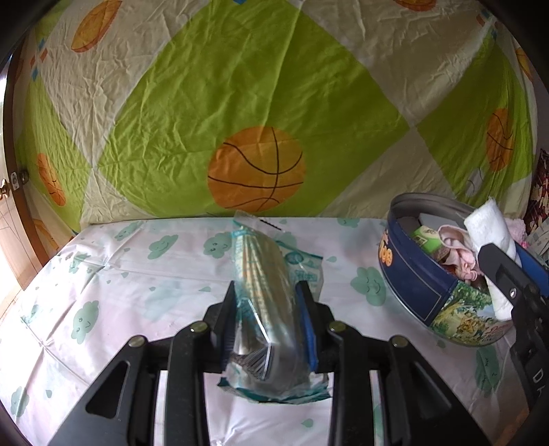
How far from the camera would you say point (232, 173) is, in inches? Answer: 11.7
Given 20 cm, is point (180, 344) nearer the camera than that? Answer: Yes
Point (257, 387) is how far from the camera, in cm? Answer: 6.8
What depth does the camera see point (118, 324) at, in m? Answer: 0.173
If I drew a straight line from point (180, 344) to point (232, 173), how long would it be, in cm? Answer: 26.8
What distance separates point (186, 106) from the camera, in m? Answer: 0.238
